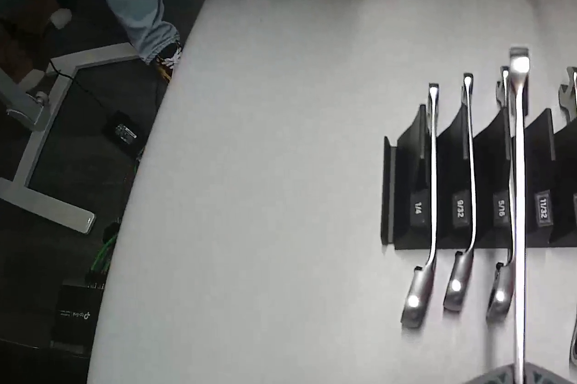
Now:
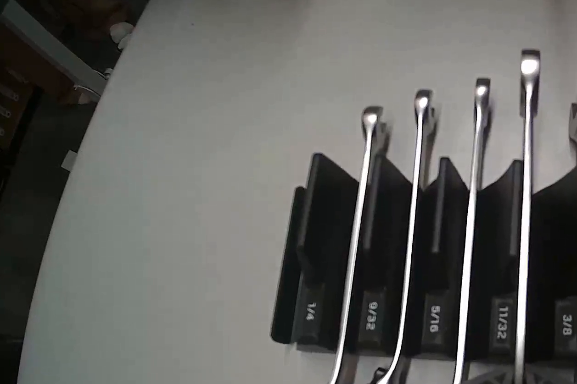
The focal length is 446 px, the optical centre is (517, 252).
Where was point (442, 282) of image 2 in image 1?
[503, 186]
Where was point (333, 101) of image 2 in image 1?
[389, 78]
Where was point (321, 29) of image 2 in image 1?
[372, 31]
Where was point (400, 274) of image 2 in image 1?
[473, 184]
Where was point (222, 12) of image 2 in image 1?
[284, 14]
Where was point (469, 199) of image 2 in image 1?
[509, 139]
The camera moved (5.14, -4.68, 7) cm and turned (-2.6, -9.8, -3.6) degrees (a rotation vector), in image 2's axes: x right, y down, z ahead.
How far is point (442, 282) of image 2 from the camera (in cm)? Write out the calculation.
In image 1: (503, 186)
Lens distortion: small
Corrected for the turn = (503, 186) rotated by (2.6, 9.8, 3.6) degrees = (585, 166)
Shift in x = 585 - 442 = 143 px
Pixels from centre = 585 - 517 = 68 px
Depth = (focal length · move right - pixels from centre · move ahead) / shift = (446 · 5.14 - 68 · 7) / 143 = (2292.44 - 476) / 143 = 1816.44 / 143 = 12.7 cm
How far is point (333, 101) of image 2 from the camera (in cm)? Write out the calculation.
In image 1: (389, 78)
Lens distortion: too large to triangulate
Estimated depth ≈ 17.1 cm
